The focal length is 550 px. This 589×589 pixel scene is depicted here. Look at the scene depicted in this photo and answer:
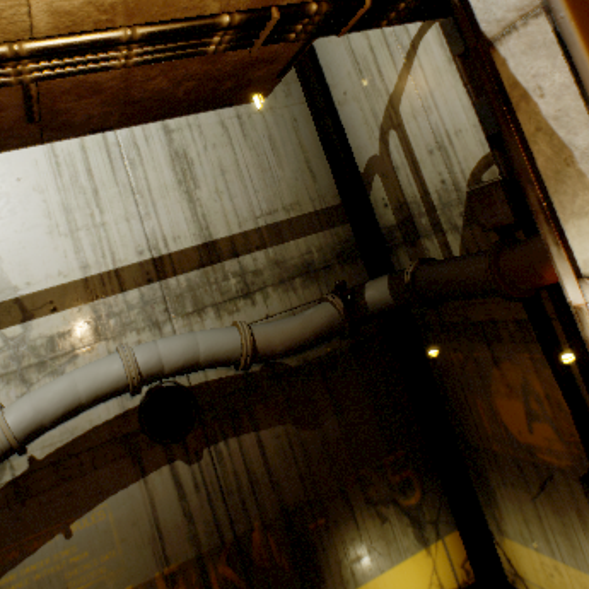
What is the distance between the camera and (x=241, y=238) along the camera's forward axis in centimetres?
863

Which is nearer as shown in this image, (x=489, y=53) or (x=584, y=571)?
(x=489, y=53)

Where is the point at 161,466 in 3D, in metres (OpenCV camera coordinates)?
(-1.89, 2.31, 7.93)

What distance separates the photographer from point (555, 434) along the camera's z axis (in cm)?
742

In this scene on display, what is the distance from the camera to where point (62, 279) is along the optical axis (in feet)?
24.7

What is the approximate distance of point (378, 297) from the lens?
7.89 metres

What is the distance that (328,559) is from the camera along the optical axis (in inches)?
347

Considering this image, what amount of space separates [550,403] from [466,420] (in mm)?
1754

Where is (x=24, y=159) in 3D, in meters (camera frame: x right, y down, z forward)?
(-3.95, -1.97, 7.38)

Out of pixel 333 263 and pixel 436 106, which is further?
pixel 333 263

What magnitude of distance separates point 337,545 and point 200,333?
3971 mm

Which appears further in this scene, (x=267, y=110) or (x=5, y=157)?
(x=267, y=110)

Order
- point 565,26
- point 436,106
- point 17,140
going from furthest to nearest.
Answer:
point 436,106 → point 17,140 → point 565,26

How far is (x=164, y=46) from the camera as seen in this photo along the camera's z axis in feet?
9.85

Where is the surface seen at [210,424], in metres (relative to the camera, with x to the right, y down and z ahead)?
(-1.26, 1.80, 8.25)

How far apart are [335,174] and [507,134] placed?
6.42 meters

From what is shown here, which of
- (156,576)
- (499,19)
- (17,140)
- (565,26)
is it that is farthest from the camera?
(156,576)

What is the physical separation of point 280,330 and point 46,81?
498cm

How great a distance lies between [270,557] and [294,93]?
7.21m

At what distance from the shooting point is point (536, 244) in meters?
5.63

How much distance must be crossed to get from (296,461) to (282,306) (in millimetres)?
2273

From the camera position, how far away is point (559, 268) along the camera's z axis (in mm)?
3110

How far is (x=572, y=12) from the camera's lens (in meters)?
2.33
